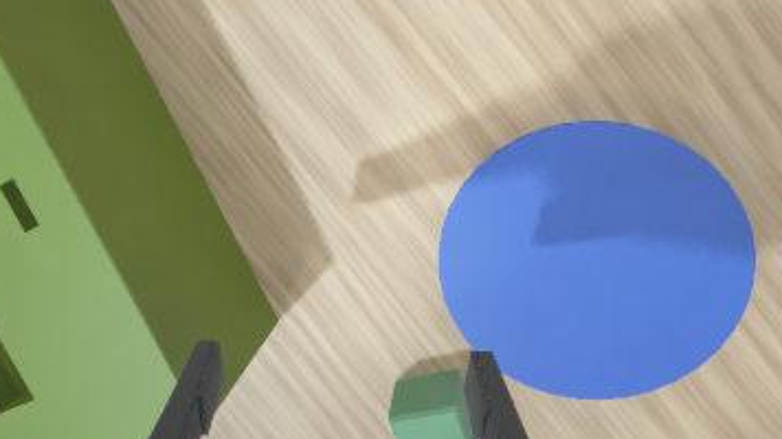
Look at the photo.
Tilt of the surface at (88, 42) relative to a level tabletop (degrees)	90
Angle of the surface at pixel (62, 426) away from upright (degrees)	90
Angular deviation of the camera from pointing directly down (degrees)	18
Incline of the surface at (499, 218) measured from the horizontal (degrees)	0
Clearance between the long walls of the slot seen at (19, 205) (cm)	0.6
